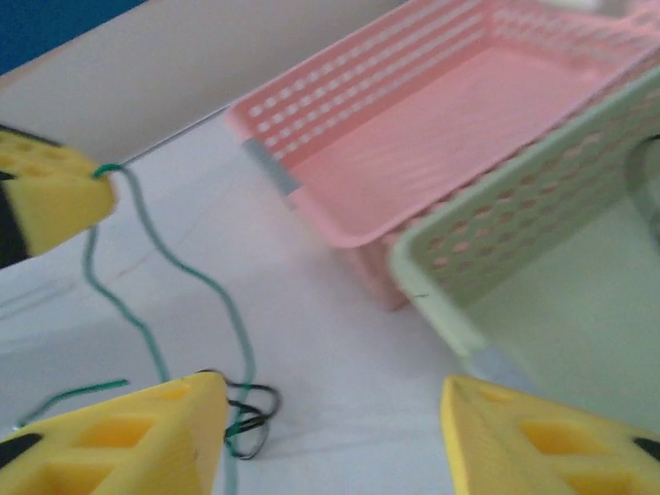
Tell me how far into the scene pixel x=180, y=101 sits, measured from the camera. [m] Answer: The depth is 0.594 m.
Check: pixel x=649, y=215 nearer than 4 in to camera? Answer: no
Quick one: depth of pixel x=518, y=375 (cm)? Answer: It's 13.4 cm away.
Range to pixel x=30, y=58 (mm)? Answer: I'd say 490 mm.
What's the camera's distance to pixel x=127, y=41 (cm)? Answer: 52.1 cm.
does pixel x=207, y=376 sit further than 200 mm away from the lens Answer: no
